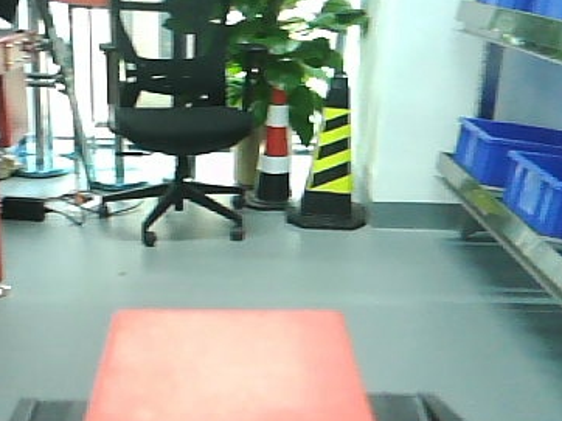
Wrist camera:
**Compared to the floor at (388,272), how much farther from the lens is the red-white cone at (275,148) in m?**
0.62 m

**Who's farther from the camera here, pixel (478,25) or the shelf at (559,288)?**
Pixel (478,25)

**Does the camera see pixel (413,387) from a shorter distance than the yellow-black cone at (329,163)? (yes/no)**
Yes

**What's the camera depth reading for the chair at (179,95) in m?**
3.22 m

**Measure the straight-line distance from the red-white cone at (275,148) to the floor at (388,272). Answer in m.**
0.88 m

